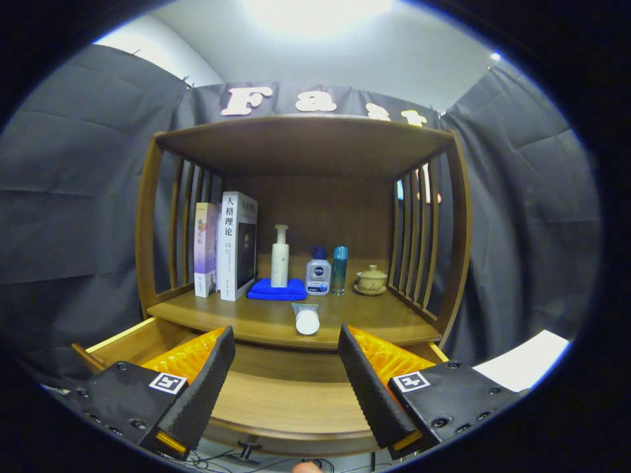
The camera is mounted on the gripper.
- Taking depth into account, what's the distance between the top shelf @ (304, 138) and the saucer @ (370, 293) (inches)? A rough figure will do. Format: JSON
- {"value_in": 17}
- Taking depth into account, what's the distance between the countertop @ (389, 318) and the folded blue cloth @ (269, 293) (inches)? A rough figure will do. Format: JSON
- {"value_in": 10}
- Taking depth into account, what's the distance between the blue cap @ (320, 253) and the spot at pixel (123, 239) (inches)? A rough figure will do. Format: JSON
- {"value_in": 31}
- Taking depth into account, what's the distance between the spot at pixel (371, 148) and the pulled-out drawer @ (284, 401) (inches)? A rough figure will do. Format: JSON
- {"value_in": 22}
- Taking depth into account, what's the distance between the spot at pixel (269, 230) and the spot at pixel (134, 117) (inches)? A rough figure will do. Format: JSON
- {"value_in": 40}
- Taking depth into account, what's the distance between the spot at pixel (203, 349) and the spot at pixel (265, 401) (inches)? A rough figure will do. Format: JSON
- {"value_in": 10}
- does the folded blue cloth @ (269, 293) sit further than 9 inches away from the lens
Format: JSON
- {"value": true}
